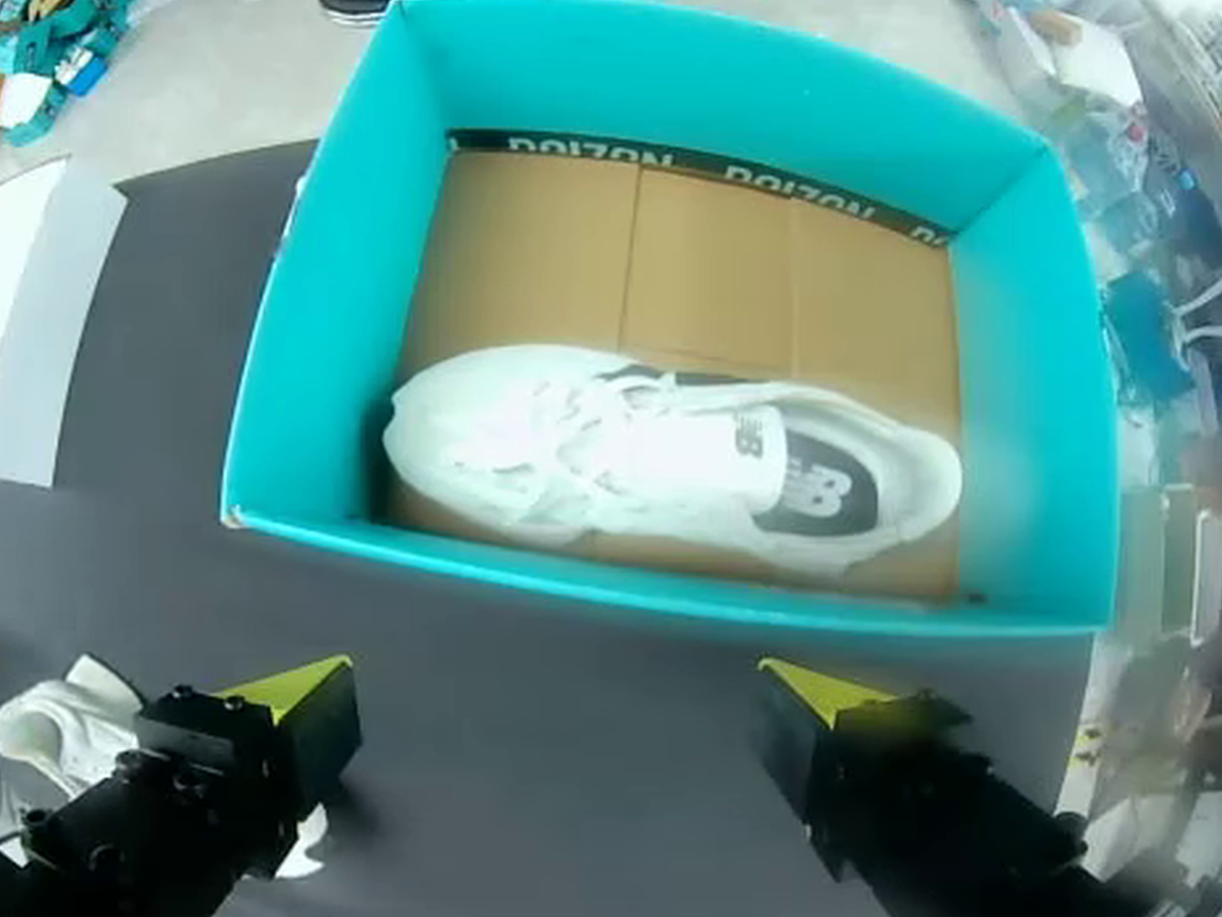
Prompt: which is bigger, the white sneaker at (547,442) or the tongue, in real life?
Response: The white sneaker.

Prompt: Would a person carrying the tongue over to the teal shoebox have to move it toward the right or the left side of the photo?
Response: Left.

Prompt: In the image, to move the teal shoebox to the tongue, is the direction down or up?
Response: Down.

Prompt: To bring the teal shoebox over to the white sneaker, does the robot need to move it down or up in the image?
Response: Down.

